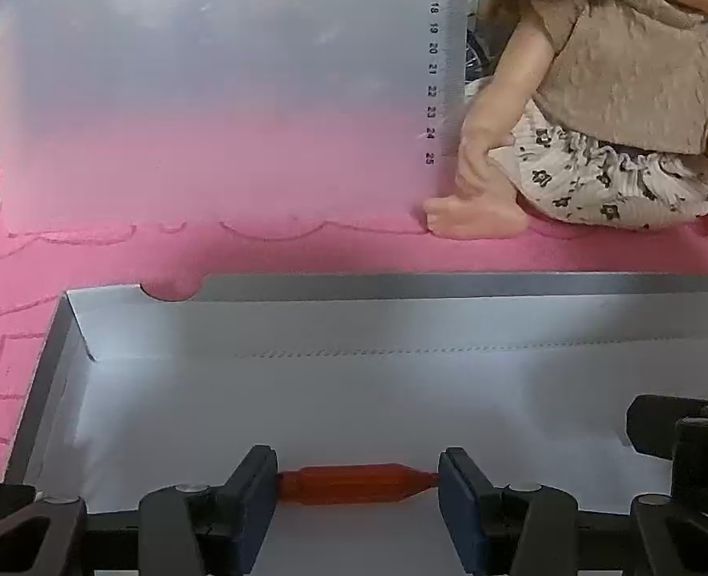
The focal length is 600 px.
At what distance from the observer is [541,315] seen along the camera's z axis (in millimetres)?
209

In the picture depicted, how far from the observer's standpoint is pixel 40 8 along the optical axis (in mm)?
224

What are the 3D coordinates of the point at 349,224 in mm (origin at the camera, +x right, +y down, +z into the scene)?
(-2, -29, 272)

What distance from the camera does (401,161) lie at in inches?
10.87

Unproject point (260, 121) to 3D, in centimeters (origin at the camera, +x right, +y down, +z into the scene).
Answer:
(-4.3, -7.7, 26.5)

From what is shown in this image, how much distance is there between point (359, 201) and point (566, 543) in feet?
0.707

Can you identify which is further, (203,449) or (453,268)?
(453,268)

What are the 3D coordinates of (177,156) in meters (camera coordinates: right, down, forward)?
(-0.081, -0.061, 0.263)

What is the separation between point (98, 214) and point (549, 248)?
0.211m

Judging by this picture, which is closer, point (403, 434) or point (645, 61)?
point (403, 434)

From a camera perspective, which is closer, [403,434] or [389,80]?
[403,434]

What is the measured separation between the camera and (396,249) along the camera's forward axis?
0.262 meters

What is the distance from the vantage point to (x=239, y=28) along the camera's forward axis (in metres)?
0.250

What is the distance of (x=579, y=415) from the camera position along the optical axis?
0.630 feet

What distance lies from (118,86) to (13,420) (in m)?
0.153

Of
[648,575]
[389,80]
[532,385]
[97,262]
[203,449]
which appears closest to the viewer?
[648,575]

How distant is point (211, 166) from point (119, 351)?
0.106m

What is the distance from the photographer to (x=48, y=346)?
0.164 meters

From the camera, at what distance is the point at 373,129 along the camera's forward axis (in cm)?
27.3

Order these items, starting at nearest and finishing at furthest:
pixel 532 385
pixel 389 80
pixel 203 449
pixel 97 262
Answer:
pixel 203 449
pixel 532 385
pixel 97 262
pixel 389 80

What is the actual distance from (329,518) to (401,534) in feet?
0.070

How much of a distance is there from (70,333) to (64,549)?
0.396 feet

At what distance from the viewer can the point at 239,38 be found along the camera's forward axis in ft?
0.825
